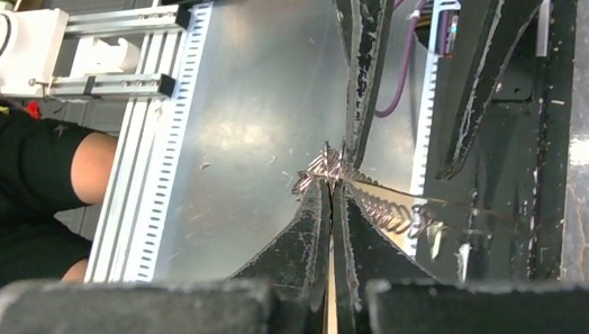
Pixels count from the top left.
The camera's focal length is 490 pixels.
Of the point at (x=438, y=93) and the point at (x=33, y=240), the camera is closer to the point at (x=438, y=93).
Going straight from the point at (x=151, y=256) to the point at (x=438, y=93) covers 439 millimetres.
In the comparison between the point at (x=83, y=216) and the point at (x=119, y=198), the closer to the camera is the point at (x=119, y=198).
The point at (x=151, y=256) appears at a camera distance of 687 millimetres.
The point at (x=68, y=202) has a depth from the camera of 938 millimetres.
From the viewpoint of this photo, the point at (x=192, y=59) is 720 millimetres away.
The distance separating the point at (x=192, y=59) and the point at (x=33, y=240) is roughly 494 millimetres.
